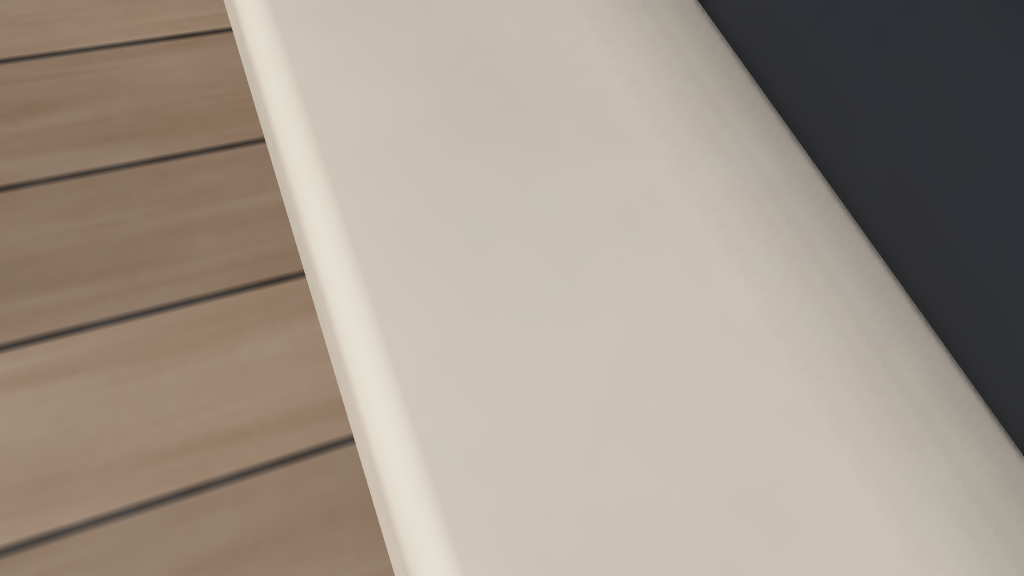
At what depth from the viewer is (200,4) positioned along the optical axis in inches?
26.91

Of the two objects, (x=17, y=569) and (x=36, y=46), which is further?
(x=36, y=46)

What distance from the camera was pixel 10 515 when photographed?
443mm

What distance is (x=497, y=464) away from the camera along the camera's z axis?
148 millimetres

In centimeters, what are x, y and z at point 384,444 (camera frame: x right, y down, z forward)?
(-2.7, 3.3, 15.0)

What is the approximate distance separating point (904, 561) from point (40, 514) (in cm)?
48.8

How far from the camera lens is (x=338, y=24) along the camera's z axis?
20.5 centimetres

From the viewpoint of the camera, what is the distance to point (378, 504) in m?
0.175

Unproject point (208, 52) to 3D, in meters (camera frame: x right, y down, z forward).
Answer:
(-0.279, -0.217, 0.655)

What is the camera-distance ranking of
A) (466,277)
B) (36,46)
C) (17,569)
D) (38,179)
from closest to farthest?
(466,277)
(17,569)
(38,179)
(36,46)

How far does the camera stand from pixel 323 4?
20.8 centimetres

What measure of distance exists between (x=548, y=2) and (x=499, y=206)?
0.269 ft

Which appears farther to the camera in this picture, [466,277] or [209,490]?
[209,490]

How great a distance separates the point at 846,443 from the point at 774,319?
33mm

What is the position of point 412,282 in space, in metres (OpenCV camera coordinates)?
(-0.023, -0.001, 0.166)

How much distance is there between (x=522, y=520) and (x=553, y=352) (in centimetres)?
3.8

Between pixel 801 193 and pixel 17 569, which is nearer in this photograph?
pixel 801 193

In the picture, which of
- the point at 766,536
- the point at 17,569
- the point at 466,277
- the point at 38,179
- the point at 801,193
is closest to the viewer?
the point at 766,536

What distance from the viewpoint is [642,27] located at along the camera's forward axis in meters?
0.224

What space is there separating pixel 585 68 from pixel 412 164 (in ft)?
0.210

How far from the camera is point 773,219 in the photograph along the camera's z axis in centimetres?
19.2

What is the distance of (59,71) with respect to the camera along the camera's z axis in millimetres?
619

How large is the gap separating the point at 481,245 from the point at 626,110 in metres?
0.065
